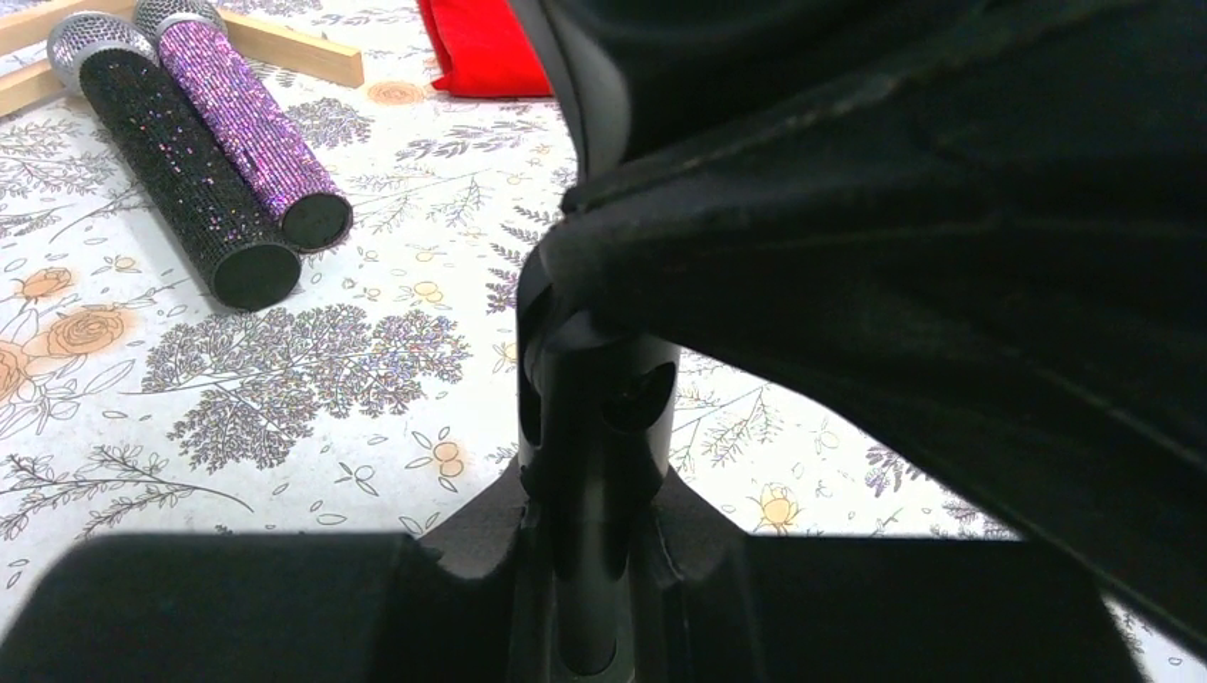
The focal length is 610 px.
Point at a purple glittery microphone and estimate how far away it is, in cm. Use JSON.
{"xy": [251, 121], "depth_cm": 31.5}
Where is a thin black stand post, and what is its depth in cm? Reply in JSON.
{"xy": [587, 427], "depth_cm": 8.1}
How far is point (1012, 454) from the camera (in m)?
0.052
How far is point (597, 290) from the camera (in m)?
0.062
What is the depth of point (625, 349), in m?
0.072
